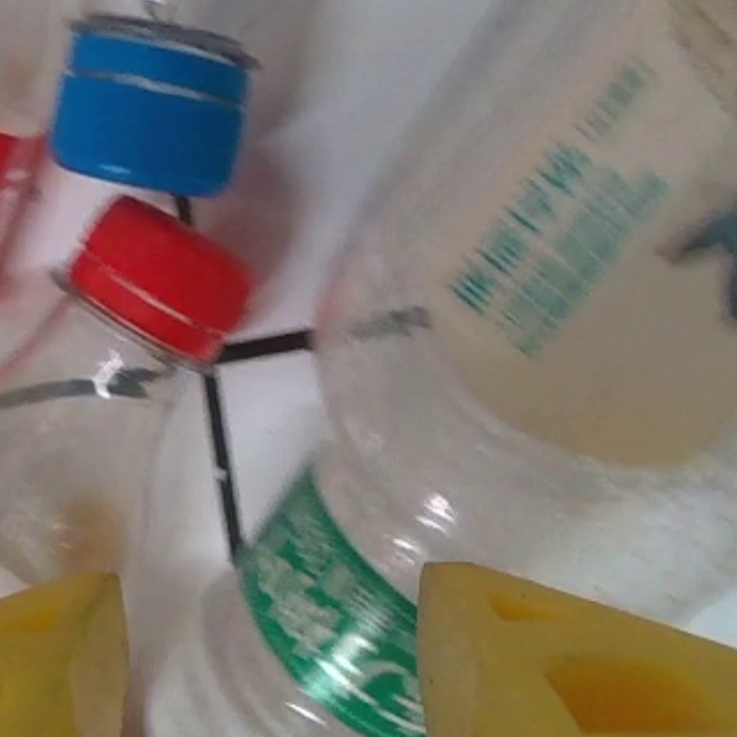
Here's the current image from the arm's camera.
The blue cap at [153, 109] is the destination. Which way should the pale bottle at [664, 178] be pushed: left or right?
left

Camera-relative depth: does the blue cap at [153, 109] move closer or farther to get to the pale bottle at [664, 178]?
closer

